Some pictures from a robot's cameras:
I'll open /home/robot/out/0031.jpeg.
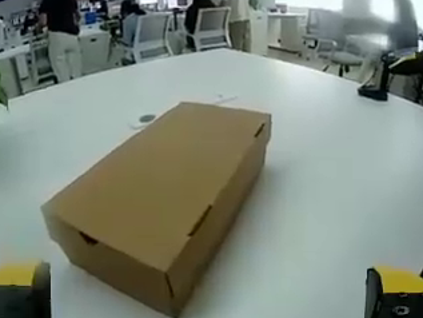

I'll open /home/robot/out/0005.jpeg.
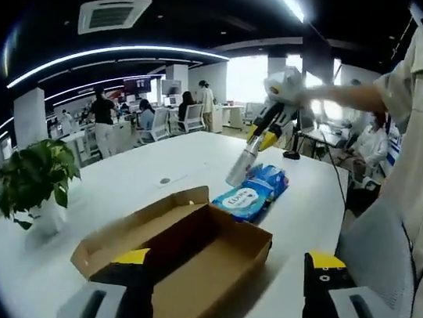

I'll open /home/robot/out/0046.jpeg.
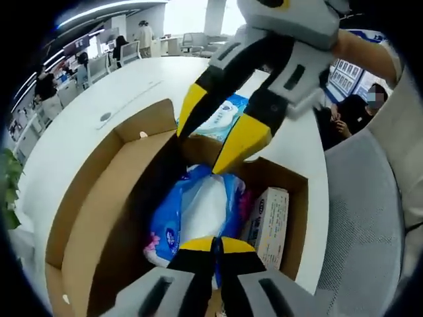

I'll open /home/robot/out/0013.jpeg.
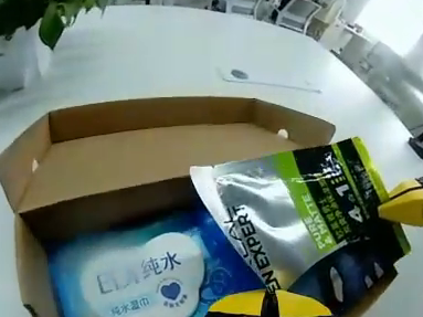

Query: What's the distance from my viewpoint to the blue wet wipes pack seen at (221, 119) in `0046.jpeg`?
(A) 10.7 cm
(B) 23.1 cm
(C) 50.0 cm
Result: B
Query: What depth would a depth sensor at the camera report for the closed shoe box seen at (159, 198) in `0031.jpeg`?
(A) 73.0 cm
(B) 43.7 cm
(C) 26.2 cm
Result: C
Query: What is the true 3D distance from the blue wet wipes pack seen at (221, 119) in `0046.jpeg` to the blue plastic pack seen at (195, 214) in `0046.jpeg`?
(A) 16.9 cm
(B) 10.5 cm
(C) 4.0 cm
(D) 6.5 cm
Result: A
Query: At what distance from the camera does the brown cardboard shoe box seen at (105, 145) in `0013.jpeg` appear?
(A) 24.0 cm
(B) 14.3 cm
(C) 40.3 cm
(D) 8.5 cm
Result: A
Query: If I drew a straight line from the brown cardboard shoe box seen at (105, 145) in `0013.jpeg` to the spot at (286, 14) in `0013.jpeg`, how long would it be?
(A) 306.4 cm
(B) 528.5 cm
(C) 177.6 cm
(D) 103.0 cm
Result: A
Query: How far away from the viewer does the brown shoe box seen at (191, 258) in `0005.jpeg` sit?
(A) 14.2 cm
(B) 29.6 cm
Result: B
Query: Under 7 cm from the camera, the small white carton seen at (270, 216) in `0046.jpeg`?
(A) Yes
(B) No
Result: B
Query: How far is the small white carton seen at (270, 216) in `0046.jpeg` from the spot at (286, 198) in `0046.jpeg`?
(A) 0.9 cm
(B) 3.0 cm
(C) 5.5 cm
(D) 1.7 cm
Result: B
